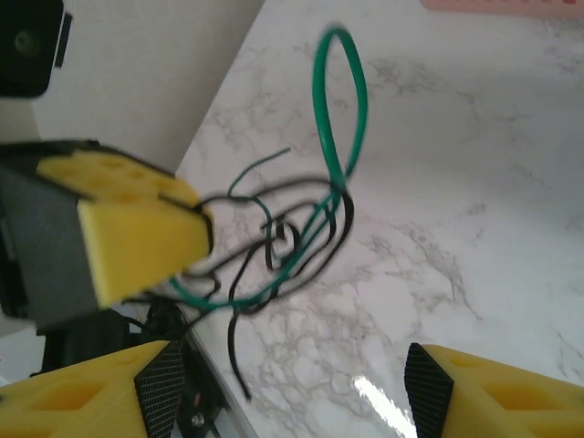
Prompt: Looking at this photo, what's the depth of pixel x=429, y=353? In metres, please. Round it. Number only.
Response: 0.08

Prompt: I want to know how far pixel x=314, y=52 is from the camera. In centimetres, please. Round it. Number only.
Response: 44

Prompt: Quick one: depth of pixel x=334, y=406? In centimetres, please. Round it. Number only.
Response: 29

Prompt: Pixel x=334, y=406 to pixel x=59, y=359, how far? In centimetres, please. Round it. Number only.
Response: 26

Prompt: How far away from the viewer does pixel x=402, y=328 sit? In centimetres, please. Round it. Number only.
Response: 27

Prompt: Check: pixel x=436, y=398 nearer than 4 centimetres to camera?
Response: no

